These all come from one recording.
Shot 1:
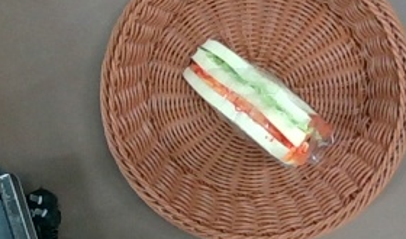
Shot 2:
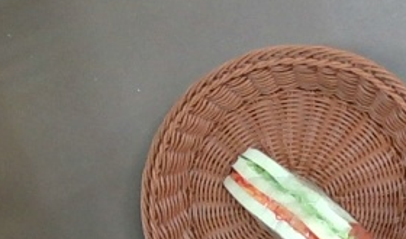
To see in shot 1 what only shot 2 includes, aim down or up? Up
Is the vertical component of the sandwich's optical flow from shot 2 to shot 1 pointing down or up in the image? Up
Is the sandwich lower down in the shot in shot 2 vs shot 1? Yes
